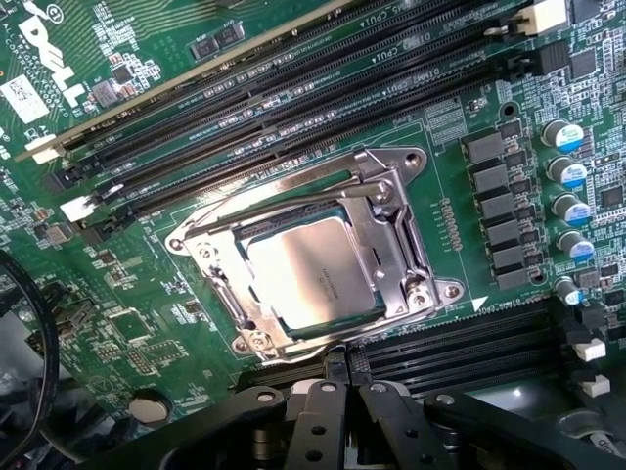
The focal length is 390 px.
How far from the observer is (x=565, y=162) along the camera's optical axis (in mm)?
119

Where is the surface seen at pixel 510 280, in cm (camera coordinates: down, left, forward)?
(1.5, -7.2, 13.9)

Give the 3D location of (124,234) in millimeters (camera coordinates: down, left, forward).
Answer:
(-2, 74, 150)

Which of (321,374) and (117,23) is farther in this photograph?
(321,374)

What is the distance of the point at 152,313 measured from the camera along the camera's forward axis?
0.170m

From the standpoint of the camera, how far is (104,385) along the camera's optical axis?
197 millimetres

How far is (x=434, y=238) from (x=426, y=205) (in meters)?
0.014

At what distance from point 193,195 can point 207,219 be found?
0.011m

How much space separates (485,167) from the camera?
12.1 centimetres

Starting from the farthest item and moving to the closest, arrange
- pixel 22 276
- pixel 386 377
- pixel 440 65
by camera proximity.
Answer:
pixel 386 377
pixel 22 276
pixel 440 65

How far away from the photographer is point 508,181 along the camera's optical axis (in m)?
0.121

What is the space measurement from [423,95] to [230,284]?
96mm

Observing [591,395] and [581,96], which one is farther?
[591,395]

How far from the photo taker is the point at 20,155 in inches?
5.47

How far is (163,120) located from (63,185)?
0.038 meters

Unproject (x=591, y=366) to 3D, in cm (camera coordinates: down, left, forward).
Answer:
(4.7, -10.3, 14.1)

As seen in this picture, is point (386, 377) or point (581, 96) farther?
point (386, 377)

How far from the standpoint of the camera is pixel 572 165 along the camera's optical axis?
0.380 feet

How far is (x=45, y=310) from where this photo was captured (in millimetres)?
148

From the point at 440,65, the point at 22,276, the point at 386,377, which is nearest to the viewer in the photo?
the point at 440,65

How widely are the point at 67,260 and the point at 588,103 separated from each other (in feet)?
0.650

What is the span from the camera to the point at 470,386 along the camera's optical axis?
0.548 ft

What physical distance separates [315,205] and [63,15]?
0.097 m
